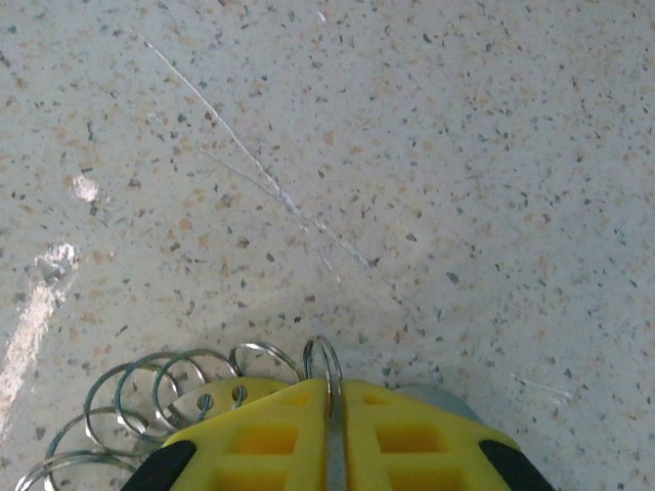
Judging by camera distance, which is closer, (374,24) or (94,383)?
(94,383)

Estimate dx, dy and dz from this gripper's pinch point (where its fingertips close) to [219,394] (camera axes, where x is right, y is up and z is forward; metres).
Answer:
(-0.031, -0.005, 0.017)

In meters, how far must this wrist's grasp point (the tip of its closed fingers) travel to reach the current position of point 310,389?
0.013

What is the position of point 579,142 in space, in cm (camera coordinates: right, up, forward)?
(9.7, 4.1, 15.4)

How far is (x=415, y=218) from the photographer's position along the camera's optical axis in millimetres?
133

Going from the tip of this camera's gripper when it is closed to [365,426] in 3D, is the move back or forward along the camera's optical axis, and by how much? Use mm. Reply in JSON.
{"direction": "back", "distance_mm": 25}

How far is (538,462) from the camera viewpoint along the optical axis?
12.2 cm

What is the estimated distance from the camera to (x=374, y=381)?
119 mm

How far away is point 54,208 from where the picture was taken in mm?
113

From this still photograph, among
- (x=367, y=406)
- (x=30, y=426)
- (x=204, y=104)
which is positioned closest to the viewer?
(x=367, y=406)

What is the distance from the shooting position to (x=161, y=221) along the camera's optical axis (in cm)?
11.8

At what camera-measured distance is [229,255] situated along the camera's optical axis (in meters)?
0.119

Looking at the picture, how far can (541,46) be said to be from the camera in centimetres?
16.2

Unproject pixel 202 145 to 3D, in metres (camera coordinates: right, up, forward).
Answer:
(-0.040, 0.033, 0.126)

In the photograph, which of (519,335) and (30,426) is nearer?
(30,426)

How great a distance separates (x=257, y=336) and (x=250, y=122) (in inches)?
2.69

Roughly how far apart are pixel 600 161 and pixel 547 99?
3.1 centimetres

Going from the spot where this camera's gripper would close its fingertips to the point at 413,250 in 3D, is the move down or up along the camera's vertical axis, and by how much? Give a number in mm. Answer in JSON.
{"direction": "up", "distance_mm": 34}

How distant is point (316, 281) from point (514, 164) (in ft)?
0.281

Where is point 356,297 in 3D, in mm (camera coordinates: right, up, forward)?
(9, -15, 124)

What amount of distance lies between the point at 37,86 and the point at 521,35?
0.577ft

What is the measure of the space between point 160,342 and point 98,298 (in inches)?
0.82

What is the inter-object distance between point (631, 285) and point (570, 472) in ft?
0.225

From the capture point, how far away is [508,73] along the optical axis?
0.509 feet

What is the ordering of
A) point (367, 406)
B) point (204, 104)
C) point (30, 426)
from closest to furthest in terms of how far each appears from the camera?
point (367, 406) → point (30, 426) → point (204, 104)

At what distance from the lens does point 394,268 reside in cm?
12.8

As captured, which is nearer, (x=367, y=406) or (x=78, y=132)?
(x=367, y=406)
